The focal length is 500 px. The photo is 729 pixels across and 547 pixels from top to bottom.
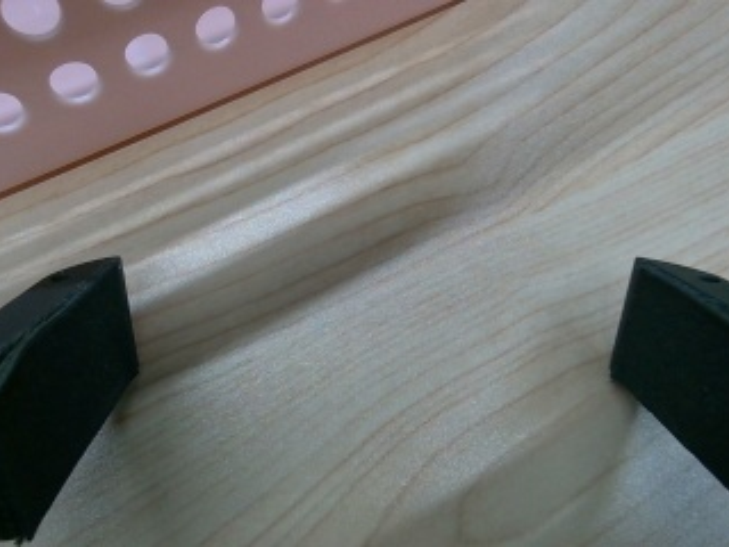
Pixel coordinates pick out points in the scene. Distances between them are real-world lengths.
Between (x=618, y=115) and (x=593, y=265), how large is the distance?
0.148 ft

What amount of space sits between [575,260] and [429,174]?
1.52 inches

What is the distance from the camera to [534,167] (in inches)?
4.87

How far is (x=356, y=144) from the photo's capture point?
4.80 inches

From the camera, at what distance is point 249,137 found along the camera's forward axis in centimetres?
12.0

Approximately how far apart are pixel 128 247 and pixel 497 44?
111 mm

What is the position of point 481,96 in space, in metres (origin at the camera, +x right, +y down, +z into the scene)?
(0.030, -0.046, 0.131)

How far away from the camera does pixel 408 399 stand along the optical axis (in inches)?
3.95

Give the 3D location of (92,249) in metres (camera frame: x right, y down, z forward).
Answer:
(-0.061, -0.005, 0.107)

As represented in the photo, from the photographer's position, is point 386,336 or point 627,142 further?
point 627,142

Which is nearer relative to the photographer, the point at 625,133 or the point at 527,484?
the point at 527,484

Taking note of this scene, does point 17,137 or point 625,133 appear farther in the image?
point 625,133

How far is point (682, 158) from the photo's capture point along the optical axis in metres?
0.128

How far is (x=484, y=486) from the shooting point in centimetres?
9.5

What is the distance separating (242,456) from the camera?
9.3 cm

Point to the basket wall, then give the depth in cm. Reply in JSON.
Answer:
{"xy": [21, 103], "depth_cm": 9.0}

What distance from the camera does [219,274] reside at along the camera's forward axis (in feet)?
0.351
